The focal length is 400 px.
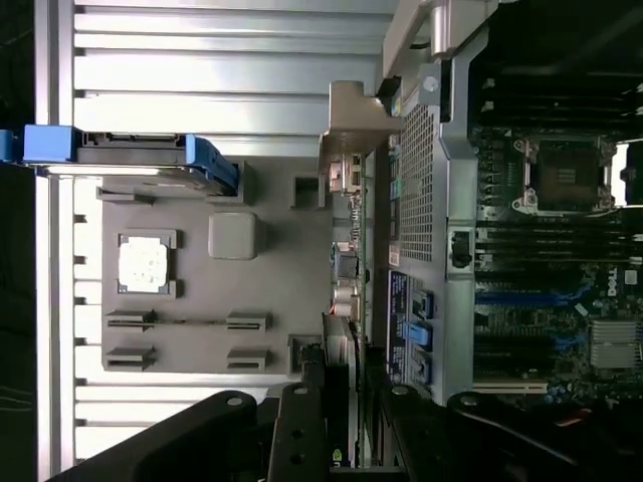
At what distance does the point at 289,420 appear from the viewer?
0.09 m

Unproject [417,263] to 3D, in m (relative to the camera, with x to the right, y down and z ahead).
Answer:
(0.067, 0.012, 0.273)

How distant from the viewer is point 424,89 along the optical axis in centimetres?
22.9

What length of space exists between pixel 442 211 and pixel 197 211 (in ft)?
0.78

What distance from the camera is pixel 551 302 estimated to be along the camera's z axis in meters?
0.37

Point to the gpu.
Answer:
[347,251]

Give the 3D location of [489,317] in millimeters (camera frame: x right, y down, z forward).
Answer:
(159, 67, 369)

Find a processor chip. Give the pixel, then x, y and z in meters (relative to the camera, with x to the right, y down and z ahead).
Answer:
(142, 262), at (-0.161, 0.015, 0.356)

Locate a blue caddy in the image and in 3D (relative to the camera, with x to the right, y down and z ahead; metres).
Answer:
(131, 157), at (-0.109, -0.051, 0.226)

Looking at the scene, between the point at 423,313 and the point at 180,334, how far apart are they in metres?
0.23

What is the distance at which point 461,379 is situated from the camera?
8.57 inches

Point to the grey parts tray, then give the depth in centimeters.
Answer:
(281,261), 37.6 centimeters

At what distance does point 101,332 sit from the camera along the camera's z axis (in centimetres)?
37.2

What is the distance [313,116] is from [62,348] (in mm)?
331

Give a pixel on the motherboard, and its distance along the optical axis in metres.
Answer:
[544, 251], 0.366 metres

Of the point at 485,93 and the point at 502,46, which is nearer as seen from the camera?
the point at 502,46

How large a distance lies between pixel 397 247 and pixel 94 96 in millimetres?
319

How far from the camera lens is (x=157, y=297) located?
1.180 feet

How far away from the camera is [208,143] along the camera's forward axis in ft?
0.75

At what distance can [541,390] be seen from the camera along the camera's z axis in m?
0.36

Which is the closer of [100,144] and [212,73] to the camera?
[100,144]

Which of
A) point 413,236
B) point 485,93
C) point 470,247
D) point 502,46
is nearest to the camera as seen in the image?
point 470,247
